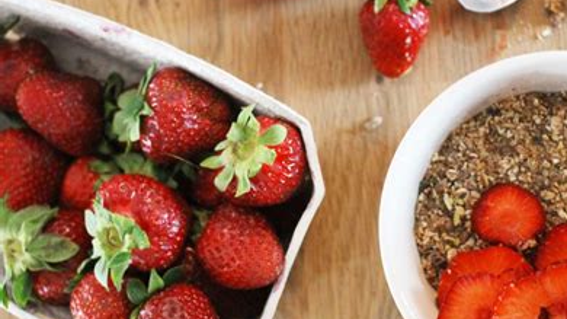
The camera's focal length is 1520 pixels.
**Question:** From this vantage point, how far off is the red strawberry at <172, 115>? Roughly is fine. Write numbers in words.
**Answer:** Fifty-seven centimetres

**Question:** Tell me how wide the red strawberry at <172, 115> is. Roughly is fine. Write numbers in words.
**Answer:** Four centimetres

